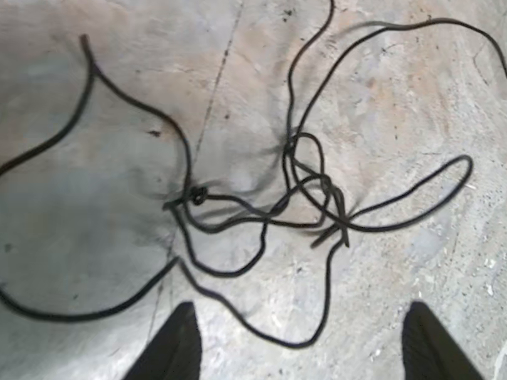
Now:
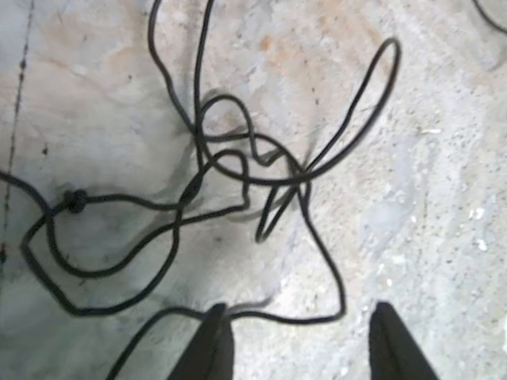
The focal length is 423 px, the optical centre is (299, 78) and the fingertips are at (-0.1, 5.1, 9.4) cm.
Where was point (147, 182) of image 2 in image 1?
[279, 159]
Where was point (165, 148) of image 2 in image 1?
[293, 138]
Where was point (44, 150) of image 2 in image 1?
[227, 116]
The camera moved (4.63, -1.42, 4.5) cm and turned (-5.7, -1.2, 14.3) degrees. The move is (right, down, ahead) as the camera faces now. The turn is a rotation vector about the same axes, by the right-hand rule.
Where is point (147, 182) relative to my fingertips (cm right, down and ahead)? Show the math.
Match in image 1: (279, 159)
Lens distortion: small
Corrected for the turn = (279, 159) rotated by (5.7, 1.2, -14.3) degrees = (303, 118)
Disparity in x = 303 - 147 = 156 px
Pixels from centre = 303 - 299 = 4 px
Depth = (focal length · move right - pixels from centre · move ahead) / disparity = (423 · 4.63 - 4 · 4.5) / 156 = (1958.49 - 18) / 156 = 1940.49 / 156 = 12.4 cm
Right of the camera ≈ -4.5 cm
Down from the camera ≈ 2.8 cm
Offset = (right, down, depth) - fingertips = (-4.5, 2.8, 12.4) - (-0.1, 5.1, 9.4) = (-4.4, -2.3, 3.0) cm
Is that point where the fingertips would close? no
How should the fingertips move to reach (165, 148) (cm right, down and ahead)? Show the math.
Match in image 1: (293, 138)
Lens distortion: small
Corrected for the turn = (293, 138) rotated by (5.7, 1.2, -14.3) degrees = (311, 95)
Disparity in x = 311 - 165 = 146 px
Pixels from centre = 311 - 299 = 12 px
Depth = (focal length · move right - pixels from centre · move ahead) / disparity = (423 · 4.63 - 12 · 4.5) / 146 = (1958.49 - 54) / 146 = 1904.49 / 146 = 13.0 cm
Right of the camera ≈ -4.2 cm
Down from the camera ≈ 2.0 cm
Offset = (right, down, depth) - fingertips = (-4.2, 2.0, 13.0) - (-0.1, 5.1, 9.4) = (-4.1, -3.1, 3.6) cm
Is that point where the fingertips would close? no
